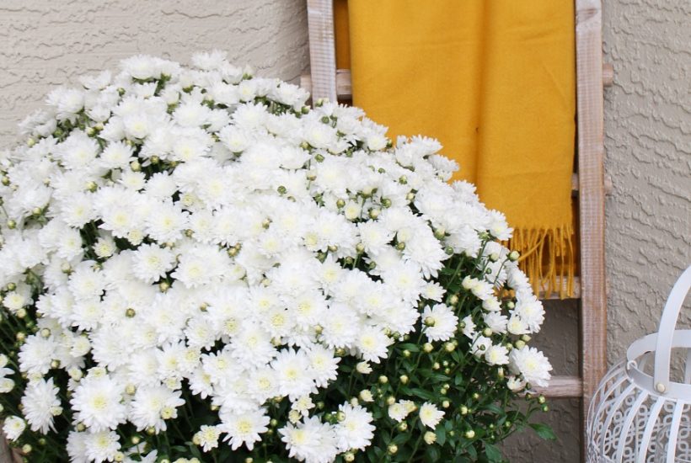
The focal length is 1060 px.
[request] What's the straight distance from the white chrysanthemum bloom at (99, 403) over to the surface at (218, 182) (m)? Answer in JSON.
[reply] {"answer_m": 0.241}
[request] Estimate how far from the lens the white chrysanthemum bloom at (99, 403) is. [m] Answer in JSON.
[reply] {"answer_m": 0.970}
[request] Camera distance of the surface at (218, 182) (m)? Answer in JSON.
[reply] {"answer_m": 1.039}
[request] How far from the camera would you say the surface at (136, 392) is (m)? Answer in JSON.
[reply] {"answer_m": 0.983}
[request] Let me know the depth of the surface at (239, 221). [m] Answer in JSON.
[reply] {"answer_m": 1.021}
